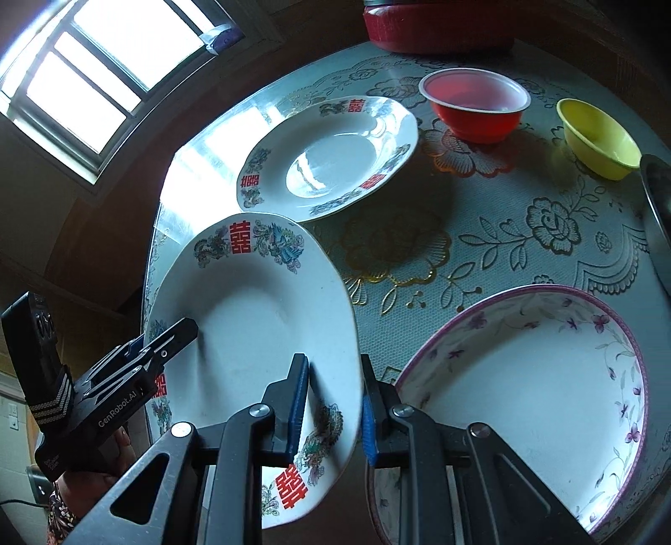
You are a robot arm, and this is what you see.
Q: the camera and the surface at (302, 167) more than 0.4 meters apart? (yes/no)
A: No
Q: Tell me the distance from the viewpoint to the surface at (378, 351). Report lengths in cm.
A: 16.3
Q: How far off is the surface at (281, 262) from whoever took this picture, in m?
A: 0.132
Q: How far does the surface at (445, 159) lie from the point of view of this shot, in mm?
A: 200
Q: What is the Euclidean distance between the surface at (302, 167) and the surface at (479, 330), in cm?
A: 23.7
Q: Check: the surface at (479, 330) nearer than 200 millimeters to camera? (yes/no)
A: Yes
